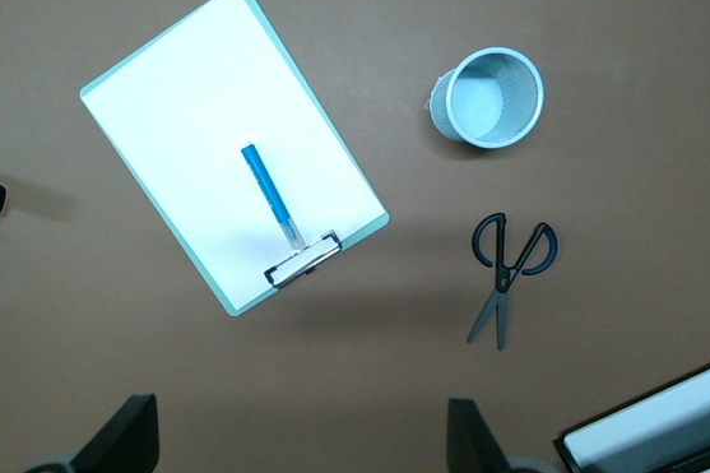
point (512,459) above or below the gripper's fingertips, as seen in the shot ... Below.
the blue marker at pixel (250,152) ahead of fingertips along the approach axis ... 393 mm.
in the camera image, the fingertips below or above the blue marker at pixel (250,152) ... Below.
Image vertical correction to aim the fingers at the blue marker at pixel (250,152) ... Up.
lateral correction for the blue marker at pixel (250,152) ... 83 mm left.
